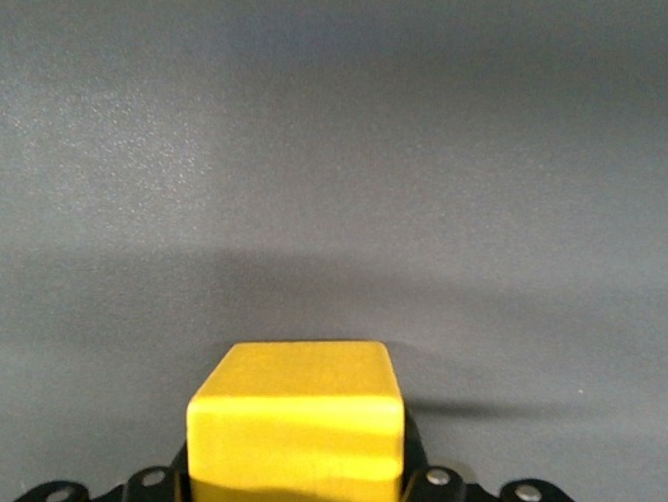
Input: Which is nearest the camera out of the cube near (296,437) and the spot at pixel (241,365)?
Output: The cube near (296,437)
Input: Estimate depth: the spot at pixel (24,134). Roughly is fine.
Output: 164mm
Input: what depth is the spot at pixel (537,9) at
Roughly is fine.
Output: 159mm
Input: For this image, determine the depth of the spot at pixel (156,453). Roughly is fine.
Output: 170mm
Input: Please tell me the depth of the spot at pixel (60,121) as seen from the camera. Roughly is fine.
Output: 163mm
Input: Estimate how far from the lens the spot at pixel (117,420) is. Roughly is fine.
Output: 169mm
